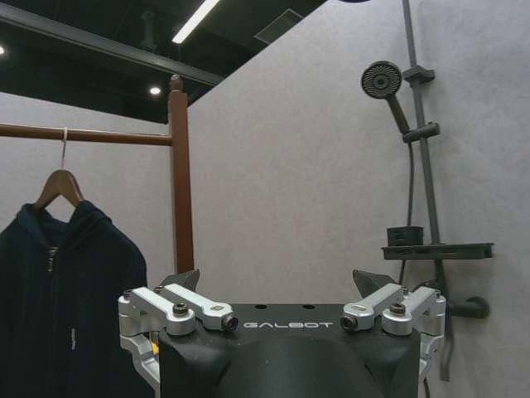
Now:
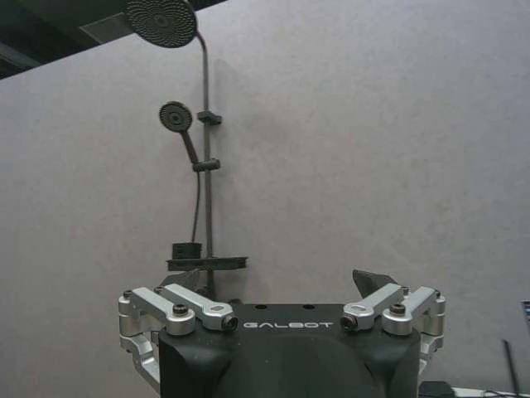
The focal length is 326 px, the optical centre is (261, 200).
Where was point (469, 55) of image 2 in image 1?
out of view
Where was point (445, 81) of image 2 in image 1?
out of view
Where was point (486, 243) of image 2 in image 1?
out of view
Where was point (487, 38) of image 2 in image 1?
out of view
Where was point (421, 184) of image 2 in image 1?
out of view
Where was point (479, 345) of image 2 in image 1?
out of view
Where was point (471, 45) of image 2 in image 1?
out of view
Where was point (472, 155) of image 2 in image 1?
out of view
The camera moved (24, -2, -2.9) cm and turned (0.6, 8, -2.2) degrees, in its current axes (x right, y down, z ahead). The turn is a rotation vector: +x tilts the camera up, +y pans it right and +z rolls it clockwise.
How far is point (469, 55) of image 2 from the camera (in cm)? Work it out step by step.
In image 1: out of view, so can't triangulate
Depth ≈ 100.7 cm
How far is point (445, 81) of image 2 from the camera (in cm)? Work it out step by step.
In image 1: out of view, so can't triangulate
Depth ≈ 102.1 cm
